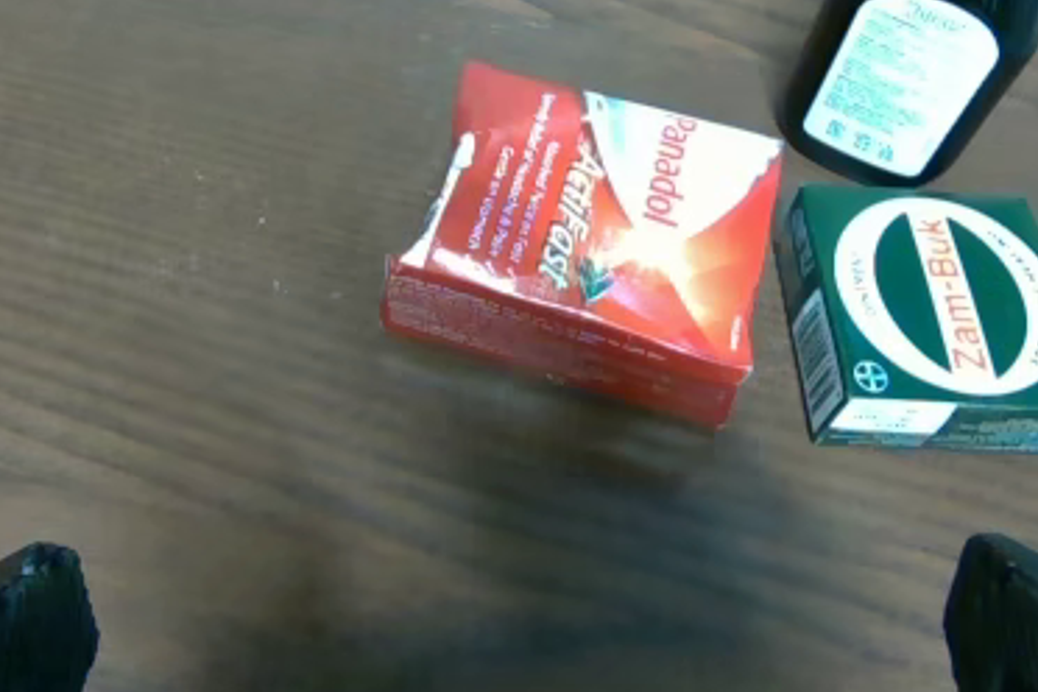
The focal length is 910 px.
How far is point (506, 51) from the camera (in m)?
0.288
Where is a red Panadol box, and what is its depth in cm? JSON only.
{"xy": [581, 266], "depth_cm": 20.7}
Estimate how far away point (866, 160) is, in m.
0.261
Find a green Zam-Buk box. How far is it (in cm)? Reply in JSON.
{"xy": [941, 336], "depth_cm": 21.1}
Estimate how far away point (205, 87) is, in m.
0.270
